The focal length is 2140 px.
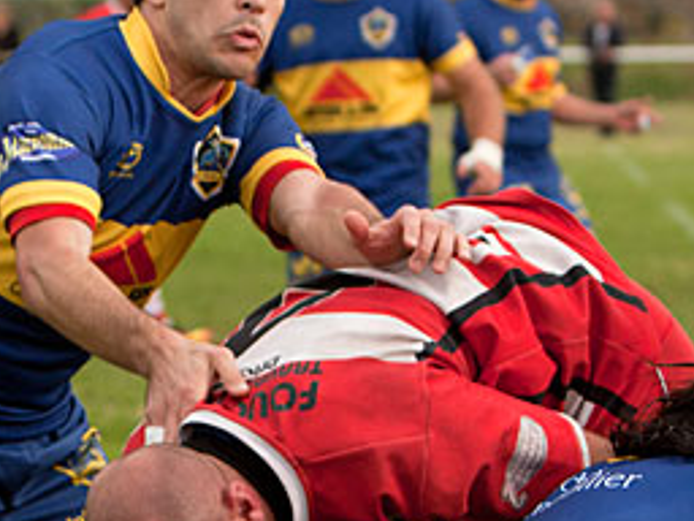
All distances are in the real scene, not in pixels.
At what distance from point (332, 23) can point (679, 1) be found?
202ft

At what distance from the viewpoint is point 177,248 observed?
4194 mm

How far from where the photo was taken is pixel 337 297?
142 inches

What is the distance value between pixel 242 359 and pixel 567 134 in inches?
1204

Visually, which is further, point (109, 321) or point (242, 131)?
point (242, 131)

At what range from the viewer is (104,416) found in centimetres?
1007

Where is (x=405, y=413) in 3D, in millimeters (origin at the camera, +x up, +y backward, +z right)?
(-234, -3272, 89)

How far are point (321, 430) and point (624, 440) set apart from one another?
23.3 inches

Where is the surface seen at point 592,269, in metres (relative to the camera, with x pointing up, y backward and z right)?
(-0.02, -3.76, 0.42)

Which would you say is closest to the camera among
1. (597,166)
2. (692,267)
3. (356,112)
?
(356,112)

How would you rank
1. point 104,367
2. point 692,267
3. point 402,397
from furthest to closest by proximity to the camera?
point 692,267 → point 104,367 → point 402,397

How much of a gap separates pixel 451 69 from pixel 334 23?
1.71 feet

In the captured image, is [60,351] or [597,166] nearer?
[60,351]

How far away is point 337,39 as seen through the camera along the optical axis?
8.92 m

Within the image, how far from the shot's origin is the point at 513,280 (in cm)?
363

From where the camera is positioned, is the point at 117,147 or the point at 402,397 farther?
the point at 117,147

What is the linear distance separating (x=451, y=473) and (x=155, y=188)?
1.01m

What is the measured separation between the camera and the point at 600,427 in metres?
3.79

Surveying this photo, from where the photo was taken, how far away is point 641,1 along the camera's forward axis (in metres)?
69.4

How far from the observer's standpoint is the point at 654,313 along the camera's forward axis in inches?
151

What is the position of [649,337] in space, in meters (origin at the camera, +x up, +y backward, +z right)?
(-0.14, -3.78, 0.53)

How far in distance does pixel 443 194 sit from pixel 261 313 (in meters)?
17.0

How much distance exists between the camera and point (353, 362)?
10.9 ft
